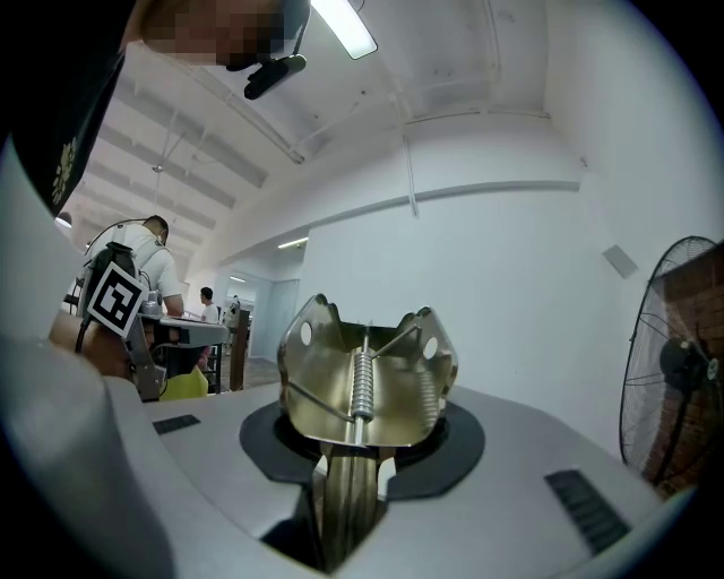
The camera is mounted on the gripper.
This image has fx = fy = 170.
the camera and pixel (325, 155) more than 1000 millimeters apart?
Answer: yes
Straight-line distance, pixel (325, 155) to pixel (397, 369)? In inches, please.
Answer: 101.4 inches
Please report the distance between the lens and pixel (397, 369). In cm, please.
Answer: 10.4 centimeters
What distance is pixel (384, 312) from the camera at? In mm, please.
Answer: 1056 millimeters
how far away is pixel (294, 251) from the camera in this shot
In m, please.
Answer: 4.259 meters
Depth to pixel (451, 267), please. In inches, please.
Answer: 36.2 inches
